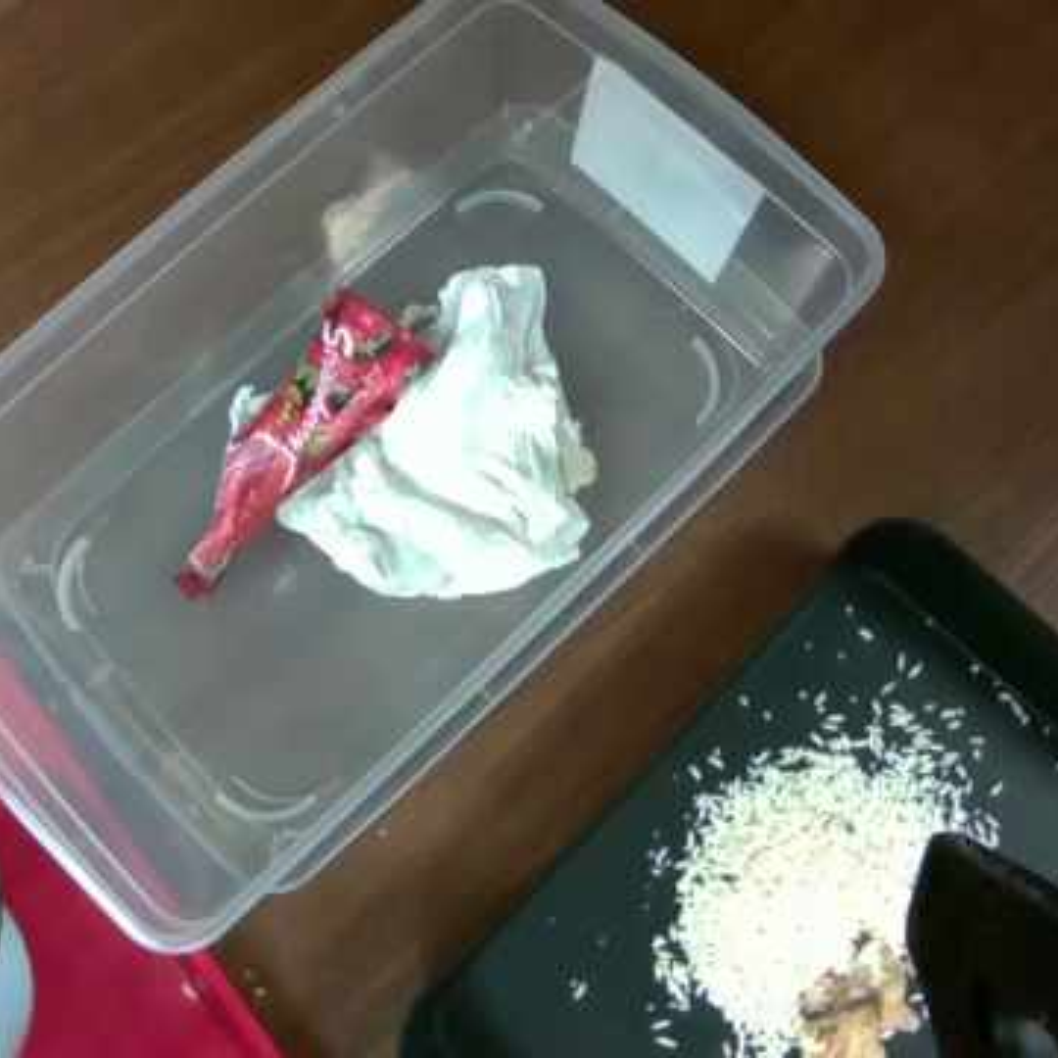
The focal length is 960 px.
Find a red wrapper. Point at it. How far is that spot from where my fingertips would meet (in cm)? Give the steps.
Where the fingertips would meet: at (450, 877), depth: about 9.5 cm
Red wrapper: at (360, 362), depth: about 37.9 cm
Ahead = object depth - fingertip depth = 37.9 - 9.5 = 28.4 cm
Right of the fingertips: about -3.6 cm
Down from the fingertips: about -10.0 cm
Straight-line distance = sqrt(ahead^2 + right^2 + down^2) = sqrt(28.4^2 + (-3.6)^2 + (-10.0)^2) = 30.3 cm
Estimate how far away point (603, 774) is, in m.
0.374
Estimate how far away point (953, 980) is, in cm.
8.7
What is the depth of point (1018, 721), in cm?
37.1
